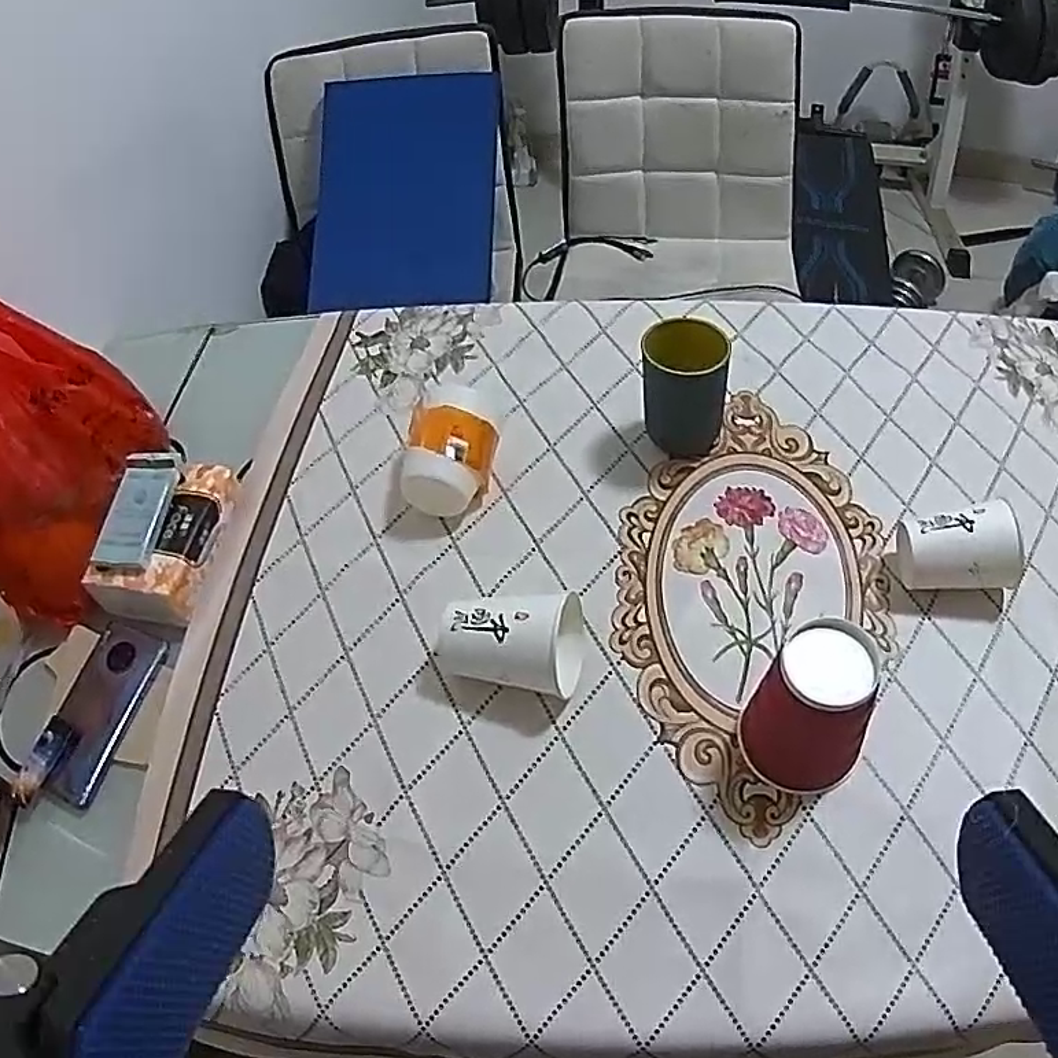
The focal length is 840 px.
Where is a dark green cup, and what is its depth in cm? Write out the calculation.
Location: (686, 384)
Endpoints: (675, 458), (688, 316)
Size in pixels = √((688 - 675)² + (458 - 316)²) = 143 px
Real size ≈ 12.2 cm
Distance = focal length × real size / size in pixels = 840 × 12.2 / 143 = 71.7 cm
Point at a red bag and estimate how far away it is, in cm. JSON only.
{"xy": [10, 439], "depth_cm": 57.6}
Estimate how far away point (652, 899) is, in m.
0.510
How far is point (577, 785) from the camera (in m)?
0.559
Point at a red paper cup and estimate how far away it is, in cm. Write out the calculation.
Location: (808, 726)
Endpoints: (758, 686), (869, 723)
Size in pixels = √((869 - 758)² + (723 - 686)²) = 117 px
Real size ≈ 7.3 cm
Distance = focal length × real size / size in pixels = 840 × 7.3 / 117 = 52.4 cm
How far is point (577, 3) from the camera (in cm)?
186.1
